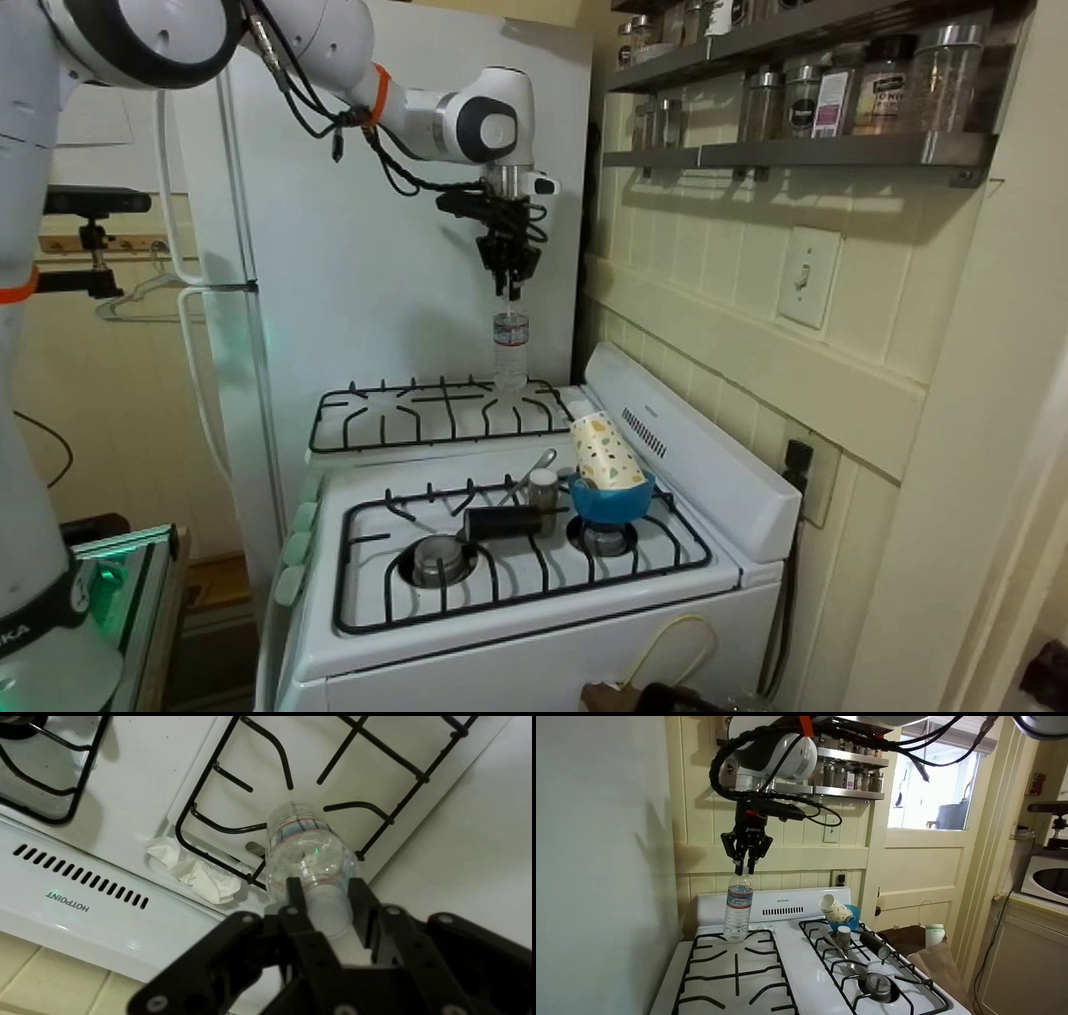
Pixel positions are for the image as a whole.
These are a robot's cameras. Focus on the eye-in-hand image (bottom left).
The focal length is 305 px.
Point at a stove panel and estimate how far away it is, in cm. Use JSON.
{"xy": [97, 921], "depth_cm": 36.2}
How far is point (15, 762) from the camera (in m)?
0.362
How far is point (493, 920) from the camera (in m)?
0.283
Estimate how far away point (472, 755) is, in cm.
38.1
